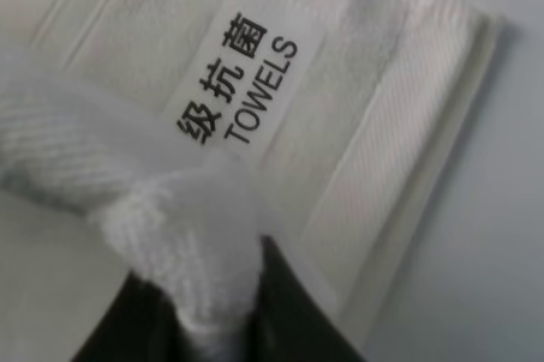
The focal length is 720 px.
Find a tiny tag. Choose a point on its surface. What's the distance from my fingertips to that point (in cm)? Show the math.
Where the fingertips would meet: at (208, 264), depth ≈ 12.0 cm
Tiny tag: at (232, 98), depth ≈ 20.1 cm
Forward = object depth - fingertip depth = 20.1 - 12.0 = 8.1 cm
Right of the fingertips ≈ 1.0 cm
Down from the fingertips ≈ -2.5 cm
Straight-line distance = √(forward² + right² + down²) = √(8.1² + 1.0² + (-2.5)²) = 8.5 cm
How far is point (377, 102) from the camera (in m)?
0.202
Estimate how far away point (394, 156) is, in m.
0.199
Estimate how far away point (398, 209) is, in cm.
19.6
